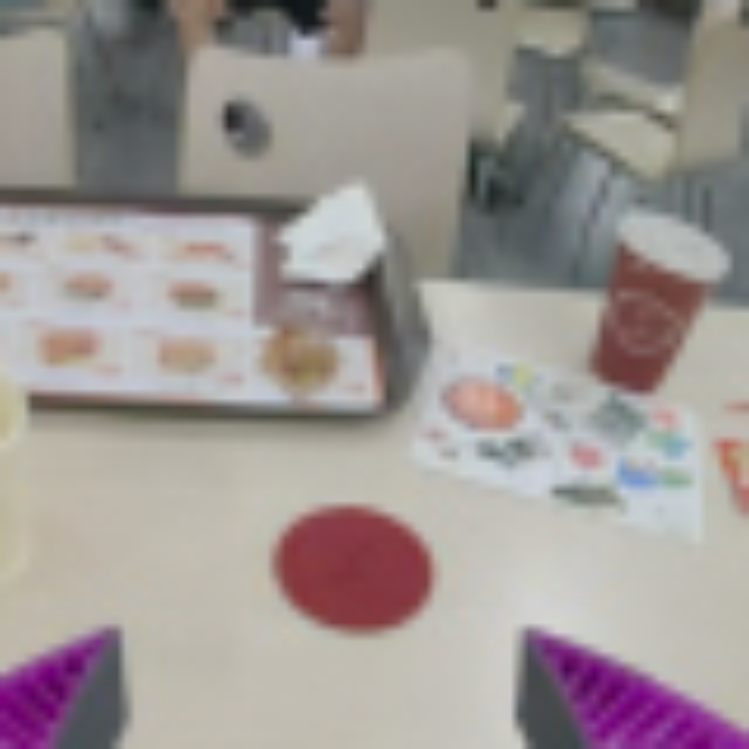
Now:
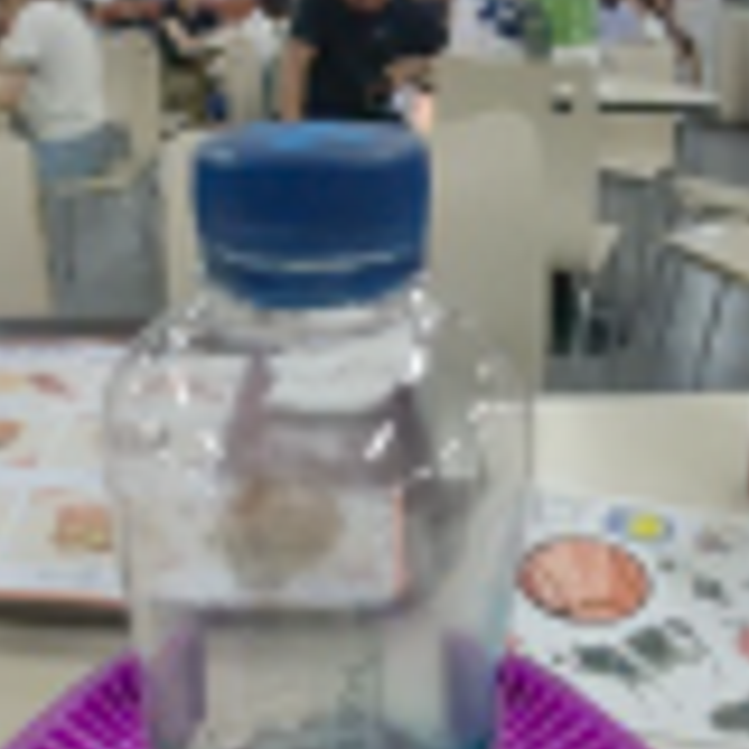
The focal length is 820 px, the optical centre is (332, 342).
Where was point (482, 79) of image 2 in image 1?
out of view
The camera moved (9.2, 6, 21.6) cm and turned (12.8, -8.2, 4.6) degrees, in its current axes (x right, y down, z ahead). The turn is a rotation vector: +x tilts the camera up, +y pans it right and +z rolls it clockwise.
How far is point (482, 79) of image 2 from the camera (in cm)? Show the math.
Same point in image 1: out of view, so can't triangulate
Estimated depth ≈ 164.8 cm
